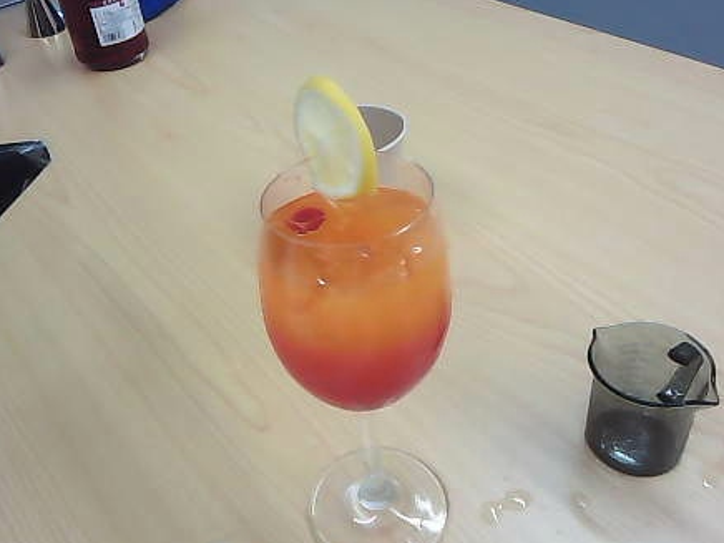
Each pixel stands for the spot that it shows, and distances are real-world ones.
[request] need distance the point at (x=153, y=241) to the point at (x=82, y=37)
Answer in a sentence.
[reply] The actual distance between the point at (x=153, y=241) and the point at (x=82, y=37) is close to 37.7 centimetres.
[request] Need to know if the point at (x=62, y=429) is further from the camera than the point at (x=621, y=7).
[reply] no
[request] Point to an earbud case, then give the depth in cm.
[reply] This image doesn't seem to have an earbud case in it.
[request] Locate the goblet and estimate the distance from the camera (cm).
[reply] (x=354, y=308), 26.7 centimetres
